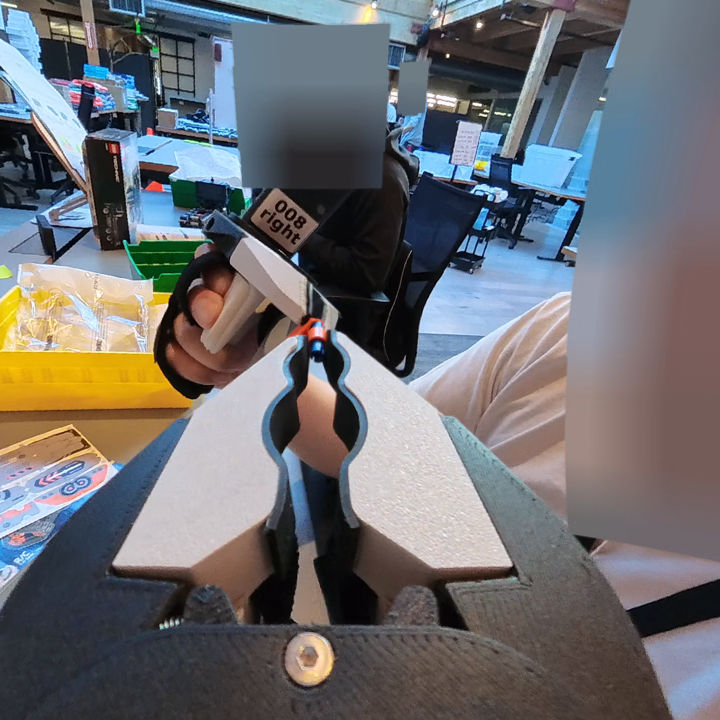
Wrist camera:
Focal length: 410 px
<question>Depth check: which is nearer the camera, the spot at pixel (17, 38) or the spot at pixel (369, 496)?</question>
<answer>the spot at pixel (369, 496)</answer>
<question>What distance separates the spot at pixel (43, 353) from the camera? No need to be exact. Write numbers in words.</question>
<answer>forty-eight centimetres</answer>
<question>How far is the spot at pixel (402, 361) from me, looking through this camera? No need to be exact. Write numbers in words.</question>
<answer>one hundred fifty-nine centimetres</answer>
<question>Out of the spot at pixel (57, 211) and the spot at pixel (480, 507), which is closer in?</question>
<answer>the spot at pixel (480, 507)</answer>
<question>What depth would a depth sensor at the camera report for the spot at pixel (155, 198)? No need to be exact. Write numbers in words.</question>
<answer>one hundred sixty centimetres</answer>
